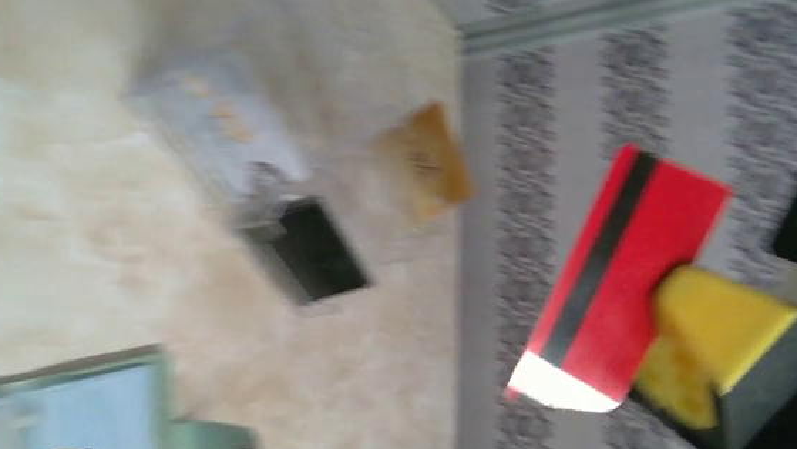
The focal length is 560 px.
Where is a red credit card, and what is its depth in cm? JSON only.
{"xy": [652, 215], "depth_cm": 17.3}
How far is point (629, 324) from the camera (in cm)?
18.6
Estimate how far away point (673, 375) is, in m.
0.201
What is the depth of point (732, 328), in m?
0.178
